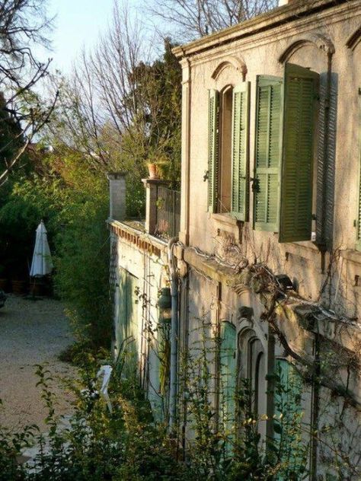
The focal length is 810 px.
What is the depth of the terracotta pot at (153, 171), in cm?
1601.6
